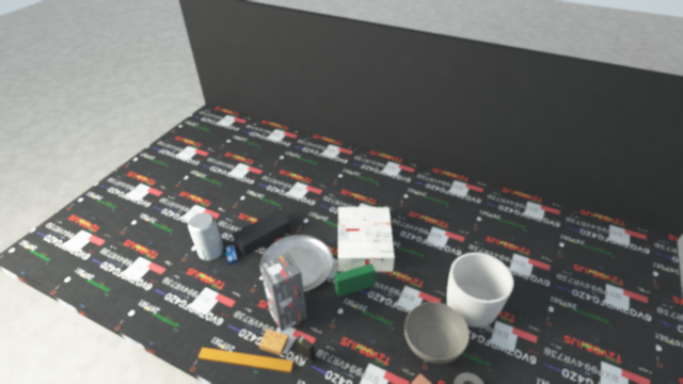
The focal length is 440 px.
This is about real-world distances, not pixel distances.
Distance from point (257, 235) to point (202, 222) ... 15.1 cm
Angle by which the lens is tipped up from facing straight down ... 48 degrees
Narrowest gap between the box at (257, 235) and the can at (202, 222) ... 3.3 cm
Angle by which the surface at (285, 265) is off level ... 0 degrees
